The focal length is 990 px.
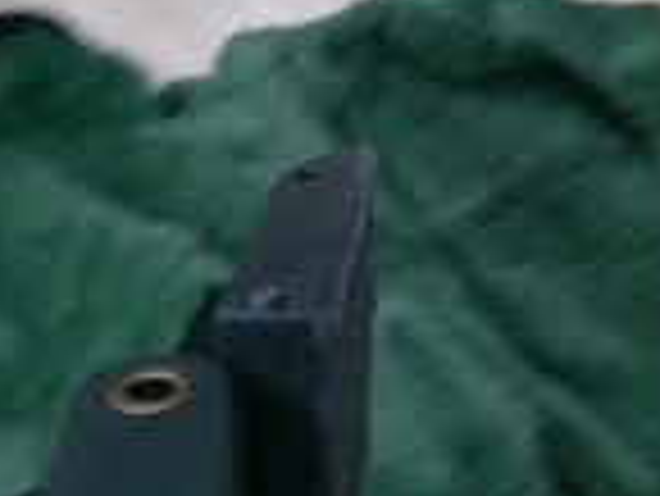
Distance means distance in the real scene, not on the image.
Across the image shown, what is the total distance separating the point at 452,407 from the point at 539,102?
0.091 metres

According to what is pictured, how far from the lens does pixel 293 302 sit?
7.3 centimetres

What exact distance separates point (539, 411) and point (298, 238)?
100mm

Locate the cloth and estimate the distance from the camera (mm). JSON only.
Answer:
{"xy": [471, 129], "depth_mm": 215}

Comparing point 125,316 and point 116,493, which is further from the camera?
point 125,316

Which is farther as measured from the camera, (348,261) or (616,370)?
(616,370)

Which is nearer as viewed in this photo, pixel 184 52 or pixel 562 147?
pixel 562 147

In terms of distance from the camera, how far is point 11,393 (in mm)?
166

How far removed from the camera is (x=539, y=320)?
0.625ft

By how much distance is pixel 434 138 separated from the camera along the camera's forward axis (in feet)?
0.706

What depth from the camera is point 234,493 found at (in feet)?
0.201

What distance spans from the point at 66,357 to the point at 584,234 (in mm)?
104

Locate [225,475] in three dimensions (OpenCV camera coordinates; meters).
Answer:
(-0.006, 0.013, 0.062)

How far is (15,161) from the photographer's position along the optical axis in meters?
0.186

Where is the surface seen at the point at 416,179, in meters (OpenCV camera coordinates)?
(0.019, -0.015, 0.212)

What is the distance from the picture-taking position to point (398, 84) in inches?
8.61

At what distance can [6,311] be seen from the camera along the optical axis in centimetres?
17.2

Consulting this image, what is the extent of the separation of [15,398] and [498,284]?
0.296 feet
